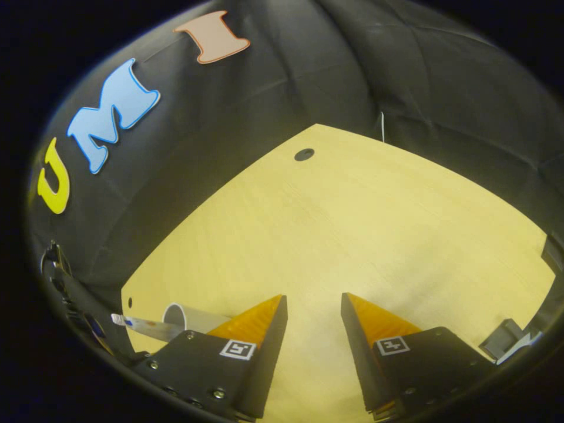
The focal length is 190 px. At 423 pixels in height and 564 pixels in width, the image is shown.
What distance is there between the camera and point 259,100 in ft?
1.561

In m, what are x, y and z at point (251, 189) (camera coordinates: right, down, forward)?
(-0.078, -0.065, 0.485)

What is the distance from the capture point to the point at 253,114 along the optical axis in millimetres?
499

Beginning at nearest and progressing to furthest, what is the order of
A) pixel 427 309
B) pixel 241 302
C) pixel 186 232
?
1. pixel 427 309
2. pixel 241 302
3. pixel 186 232

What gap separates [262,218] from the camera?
0.388 meters

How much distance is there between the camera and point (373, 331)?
0.076 m

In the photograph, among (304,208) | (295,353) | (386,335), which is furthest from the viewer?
(304,208)

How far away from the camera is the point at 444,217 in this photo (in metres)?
0.208

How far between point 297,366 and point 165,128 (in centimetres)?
63.1

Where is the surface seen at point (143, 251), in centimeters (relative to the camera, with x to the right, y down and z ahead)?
(-53.7, 15.2, 58.2)

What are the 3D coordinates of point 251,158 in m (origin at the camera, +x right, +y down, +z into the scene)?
(-0.099, -0.188, 0.585)

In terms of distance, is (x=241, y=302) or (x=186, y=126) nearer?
(x=241, y=302)

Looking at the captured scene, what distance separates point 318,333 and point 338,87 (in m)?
0.728

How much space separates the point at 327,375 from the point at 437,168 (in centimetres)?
41.6

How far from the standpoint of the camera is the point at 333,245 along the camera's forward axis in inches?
10.72

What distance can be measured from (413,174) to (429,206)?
87 mm

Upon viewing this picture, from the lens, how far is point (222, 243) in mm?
396

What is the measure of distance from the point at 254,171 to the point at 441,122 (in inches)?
21.31

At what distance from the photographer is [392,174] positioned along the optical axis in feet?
1.011

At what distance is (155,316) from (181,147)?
0.511 m

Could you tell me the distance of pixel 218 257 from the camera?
370 millimetres

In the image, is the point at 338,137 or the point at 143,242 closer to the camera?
the point at 338,137

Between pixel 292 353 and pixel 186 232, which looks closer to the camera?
pixel 292 353
